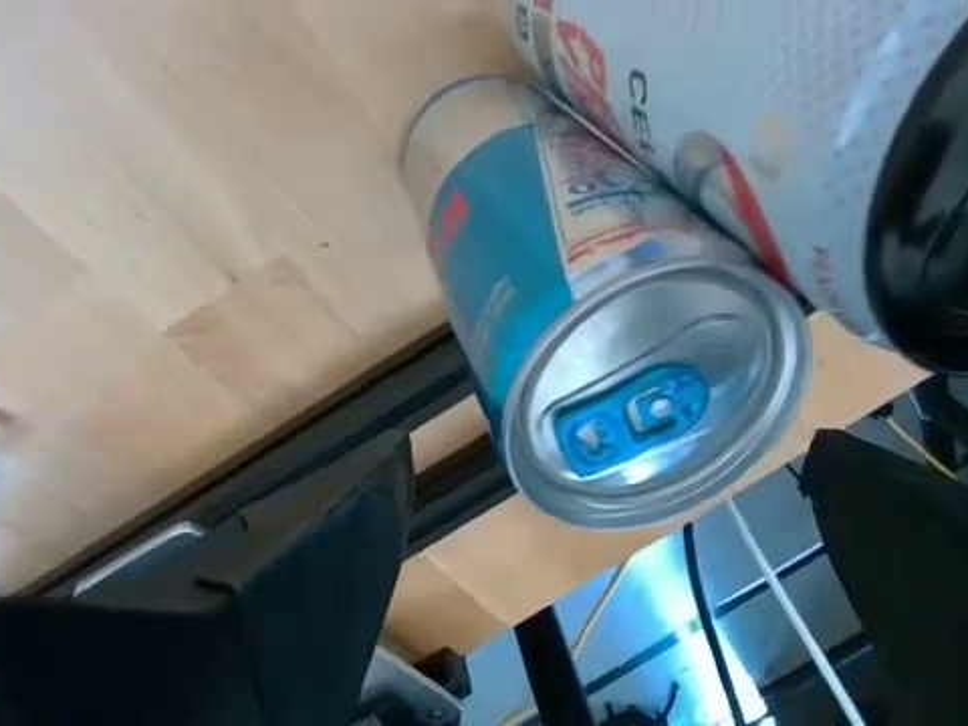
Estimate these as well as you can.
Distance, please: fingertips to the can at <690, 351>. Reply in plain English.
Roughly 2.4 centimetres.
